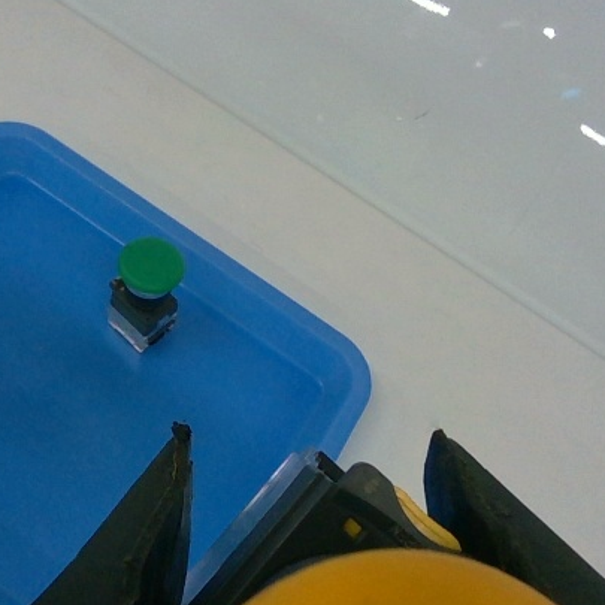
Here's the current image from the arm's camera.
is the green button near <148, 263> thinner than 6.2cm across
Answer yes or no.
Yes
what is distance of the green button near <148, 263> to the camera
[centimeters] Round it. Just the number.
33
